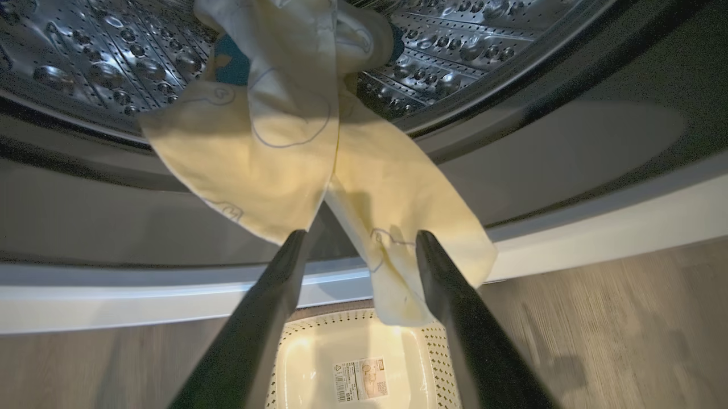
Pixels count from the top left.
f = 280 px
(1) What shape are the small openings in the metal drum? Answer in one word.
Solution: Round
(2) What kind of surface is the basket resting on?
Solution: It is resting on a floor that looks like wood.
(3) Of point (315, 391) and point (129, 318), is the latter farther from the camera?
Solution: no
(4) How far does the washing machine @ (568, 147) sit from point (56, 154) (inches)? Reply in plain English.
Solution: distance from point (56, 154) to the washing machine @ (568, 147) is roughly 9.8 in
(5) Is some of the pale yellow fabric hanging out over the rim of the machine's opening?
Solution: Yes, it hangs over the rim.
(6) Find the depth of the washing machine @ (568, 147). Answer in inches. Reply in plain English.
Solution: The washing machine @ (568, 147) sits 5.2 in from the camera.
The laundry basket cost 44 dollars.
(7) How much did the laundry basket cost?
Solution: 44 dollars
